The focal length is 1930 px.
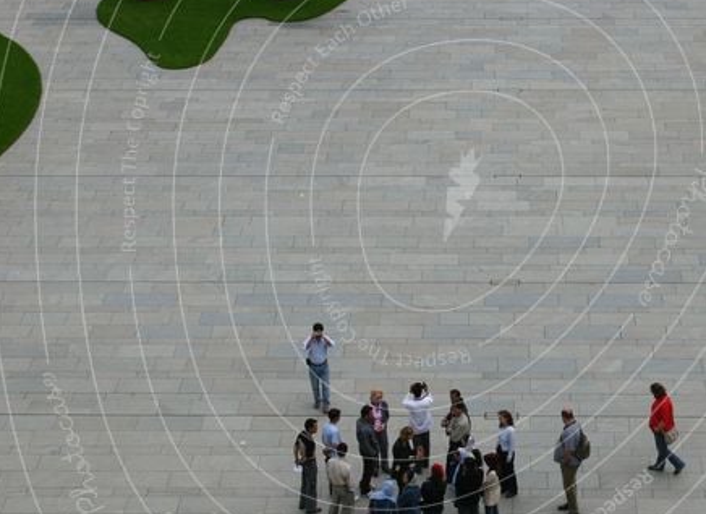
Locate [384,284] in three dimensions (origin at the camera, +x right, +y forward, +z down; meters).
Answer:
(0.56, 34.34, 0.49)

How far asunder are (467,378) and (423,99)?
36.8 ft

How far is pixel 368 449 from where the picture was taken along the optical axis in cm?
2865

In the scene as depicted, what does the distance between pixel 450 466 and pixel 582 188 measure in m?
11.1

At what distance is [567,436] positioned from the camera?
90.1 feet

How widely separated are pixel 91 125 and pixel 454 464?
15.9m

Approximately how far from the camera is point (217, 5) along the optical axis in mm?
45822

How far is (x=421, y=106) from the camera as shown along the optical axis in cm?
4099

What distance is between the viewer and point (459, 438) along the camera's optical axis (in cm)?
2834

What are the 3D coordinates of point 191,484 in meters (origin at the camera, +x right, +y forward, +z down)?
(-2.40, 29.01, 3.39)

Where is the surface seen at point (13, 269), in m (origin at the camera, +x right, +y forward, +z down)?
(-6.13, 35.27, 0.23)

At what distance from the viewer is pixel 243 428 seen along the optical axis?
30307 mm

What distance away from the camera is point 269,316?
33.4m

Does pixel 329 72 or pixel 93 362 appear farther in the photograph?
pixel 329 72

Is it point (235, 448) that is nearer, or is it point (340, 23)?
point (235, 448)

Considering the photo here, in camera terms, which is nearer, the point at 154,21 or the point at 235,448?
the point at 235,448

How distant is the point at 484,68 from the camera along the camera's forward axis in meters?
42.6

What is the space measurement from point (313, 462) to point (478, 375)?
177 inches

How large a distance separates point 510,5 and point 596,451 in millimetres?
18624

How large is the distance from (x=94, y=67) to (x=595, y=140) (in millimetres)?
11519

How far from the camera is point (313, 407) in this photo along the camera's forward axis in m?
30.8
